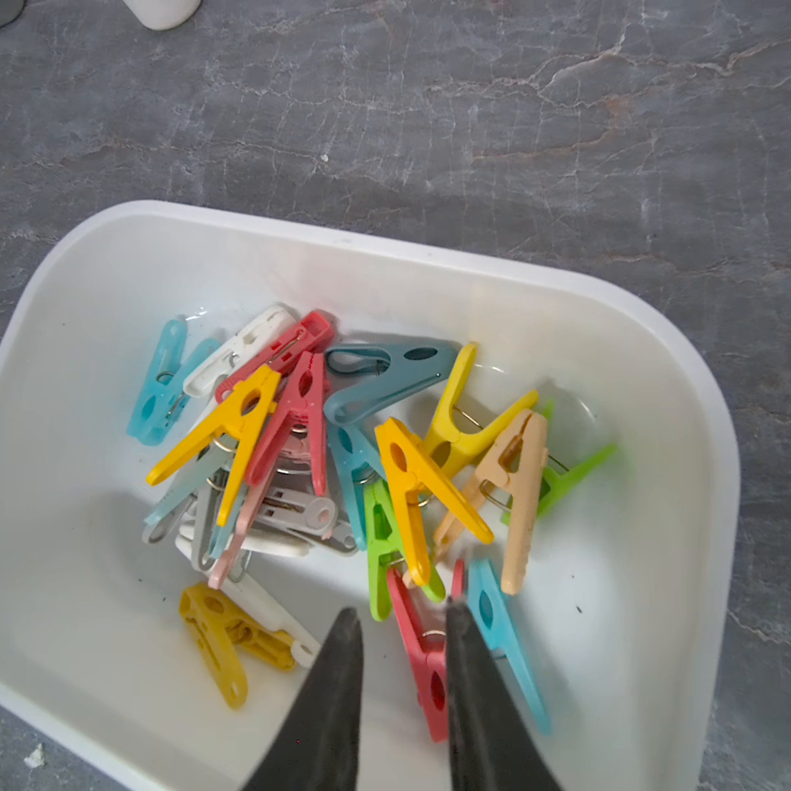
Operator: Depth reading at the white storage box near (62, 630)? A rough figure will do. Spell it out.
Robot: Seventeen centimetres.
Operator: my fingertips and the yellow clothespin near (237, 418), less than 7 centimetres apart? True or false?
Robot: False.
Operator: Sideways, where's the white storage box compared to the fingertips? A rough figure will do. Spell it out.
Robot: Left by thirteen centimetres.
